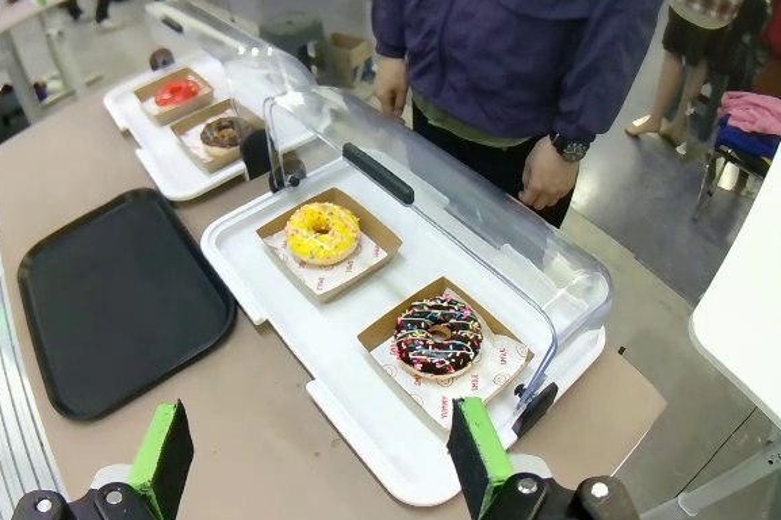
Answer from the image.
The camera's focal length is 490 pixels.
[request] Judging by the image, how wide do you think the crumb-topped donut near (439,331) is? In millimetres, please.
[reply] The crumb-topped donut near (439,331) is roughly 90 millimetres across.
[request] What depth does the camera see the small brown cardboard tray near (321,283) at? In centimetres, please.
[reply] In this image, the depth of the small brown cardboard tray near (321,283) is roughly 58.5 centimetres.
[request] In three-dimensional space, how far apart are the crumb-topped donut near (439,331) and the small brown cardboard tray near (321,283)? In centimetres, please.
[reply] A string stretched from the crumb-topped donut near (439,331) to the small brown cardboard tray near (321,283) would measure 16.0 centimetres.
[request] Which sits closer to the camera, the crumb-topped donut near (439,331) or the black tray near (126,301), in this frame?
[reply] Looking at the crumb-topped donut near (439,331) and the black tray near (126,301), what sits nearer the lens is the crumb-topped donut.
